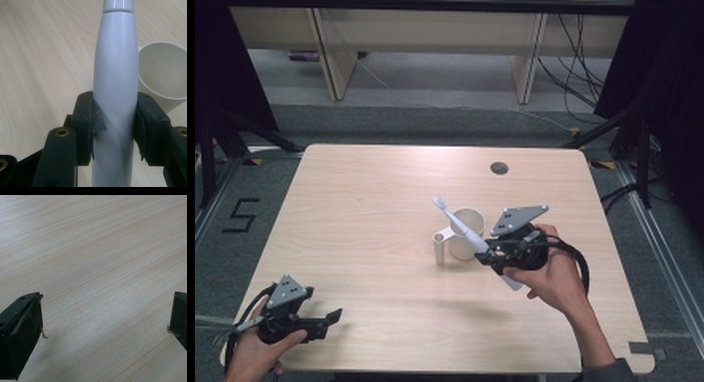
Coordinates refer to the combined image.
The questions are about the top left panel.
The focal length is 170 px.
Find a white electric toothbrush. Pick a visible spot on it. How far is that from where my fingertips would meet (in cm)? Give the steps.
Where the fingertips would meet: pixel (110, 106), depth ≈ 11.2 cm
White electric toothbrush: pixel (115, 78), depth ≈ 8.4 cm
Forward = object depth − fingertip depth = 8.4 − 11.2 = -2.8 cm
Right of the fingertips ≈ 0.0 cm
Down from the fingertips ≈ -1.6 cm
Distance = √(forward² + right² + down²) = √((-2.8)² + 0.0² + (-1.6)²) = 3.2 cm
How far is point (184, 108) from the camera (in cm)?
27.1
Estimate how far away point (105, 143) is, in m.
0.092
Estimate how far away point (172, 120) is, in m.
0.259
